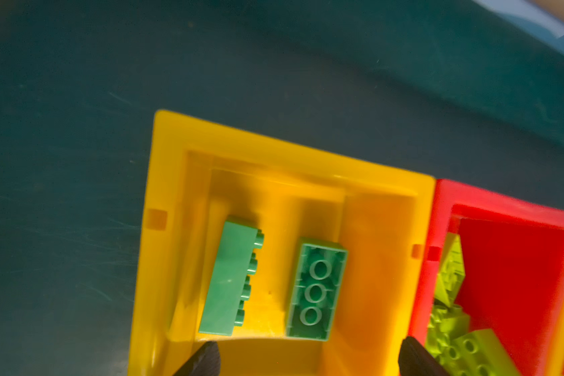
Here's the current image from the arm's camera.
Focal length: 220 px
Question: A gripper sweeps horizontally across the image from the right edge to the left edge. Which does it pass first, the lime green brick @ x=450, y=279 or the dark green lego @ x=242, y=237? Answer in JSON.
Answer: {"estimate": "the lime green brick"}

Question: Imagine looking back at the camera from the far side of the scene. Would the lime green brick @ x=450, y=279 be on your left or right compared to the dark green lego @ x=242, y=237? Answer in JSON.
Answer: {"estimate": "left"}

